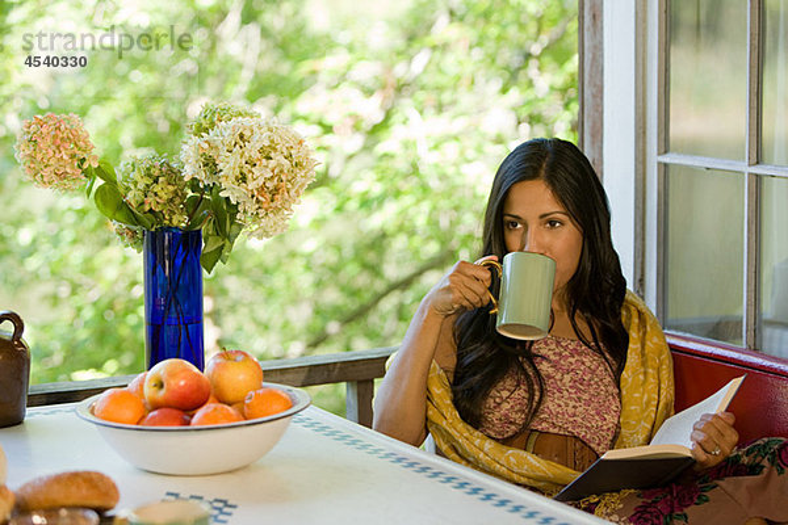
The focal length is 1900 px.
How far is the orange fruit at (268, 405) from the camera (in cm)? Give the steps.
Edges: (242, 410), (292, 400)
Real span ≈ 6.6 cm
Apparent span = √((292 − 242)² + (410 − 400)²) = 51 px
Distance = focal length × real span / apparent span = 1900 × 6.6 / 51 = 245.9 cm
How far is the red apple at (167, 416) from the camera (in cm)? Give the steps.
Edges: (142, 419), (190, 419)
Real span ≈ 6.2 cm
Apparent span = 190 − 142 = 48 px
Distance = focal length × real span / apparent span = 1900 × 6.2 / 48 = 245.4 cm
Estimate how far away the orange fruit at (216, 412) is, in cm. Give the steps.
Edges: (190, 421), (243, 418)
Real span ≈ 6.8 cm
Apparent span = √((243 − 190)² + (421 − 418)²) = 53 px
Distance = focal length × real span / apparent span = 1900 × 6.8 / 53 = 243.8 cm
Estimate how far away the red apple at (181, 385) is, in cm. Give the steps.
Edges: (143, 385), (210, 385)
Real span ≈ 8.6 cm
Apparent span = 210 − 143 = 67 px
Distance = focal length × real span / apparent span = 1900 × 8.6 / 67 = 243.9 cm
